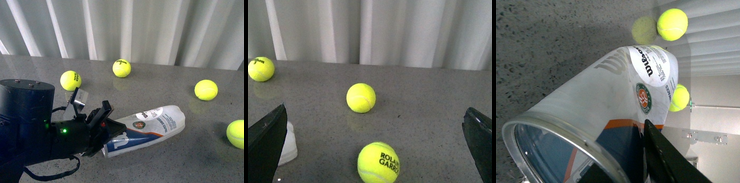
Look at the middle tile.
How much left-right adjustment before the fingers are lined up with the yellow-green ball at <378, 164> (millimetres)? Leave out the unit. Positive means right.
28

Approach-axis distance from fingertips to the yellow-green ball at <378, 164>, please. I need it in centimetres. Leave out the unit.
12.2

